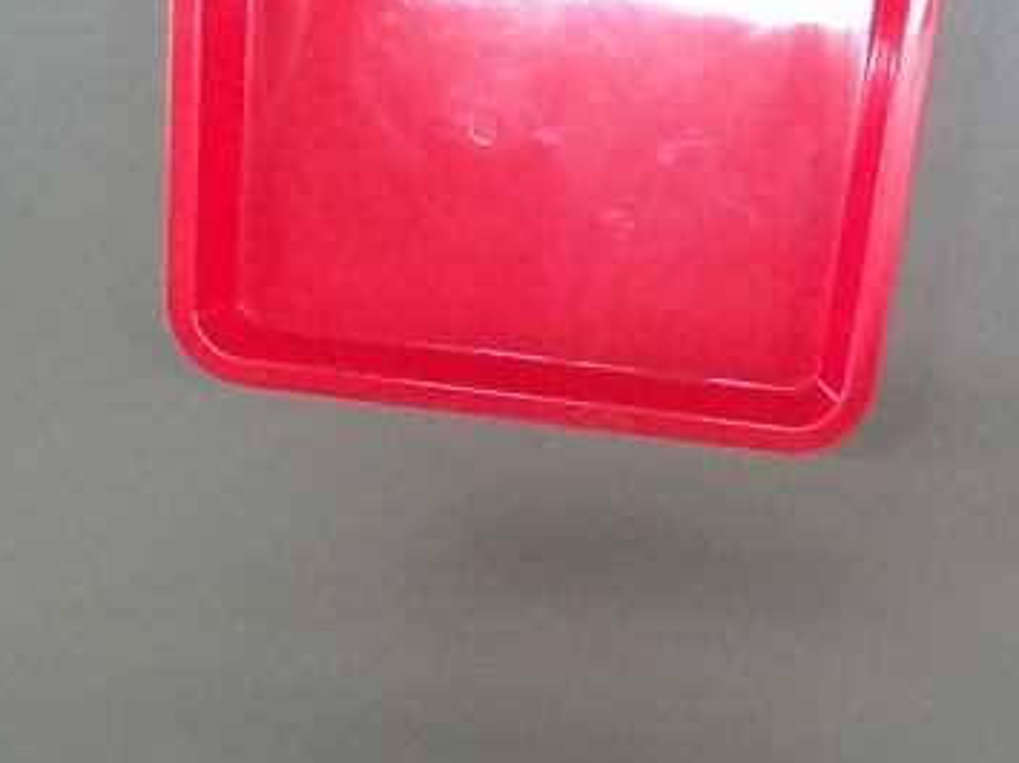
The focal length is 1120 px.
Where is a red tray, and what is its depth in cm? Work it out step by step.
Pixel: (546, 93)
Opposite edges: (173, 70), (911, 164)
Size in the image = sqrt((911 - 173)**2 + (164 - 70)**2) = 744 px
Physical size ~ 32.9 cm
Depth = focal length * physical size / size in the image = 1120 * 32.9 / 744 = 49.5 cm
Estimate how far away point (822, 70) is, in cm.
51.3
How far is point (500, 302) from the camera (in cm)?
54.1
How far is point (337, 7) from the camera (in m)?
0.509
